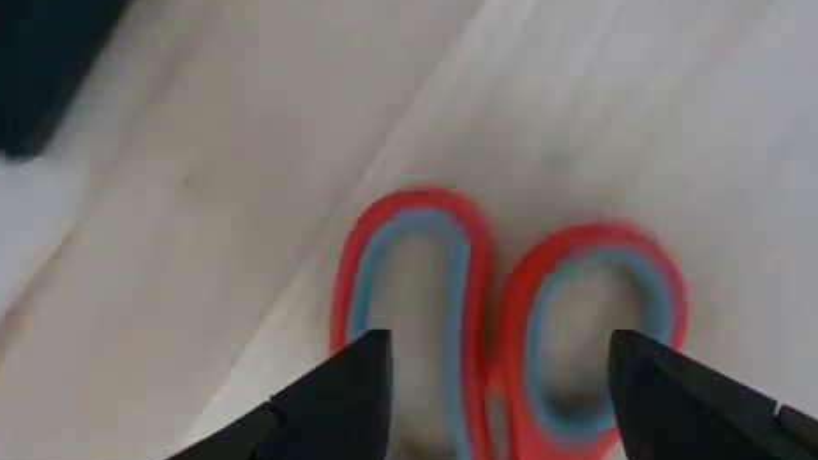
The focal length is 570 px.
**Specify the displacement of the fingertips to the red-handled scissors seen at <508, 358>, resolved along the gripper's left-right, up-down and forward-back axes.**
Roughly 0.6 cm to the right, 0.7 cm down and 1.1 cm forward.

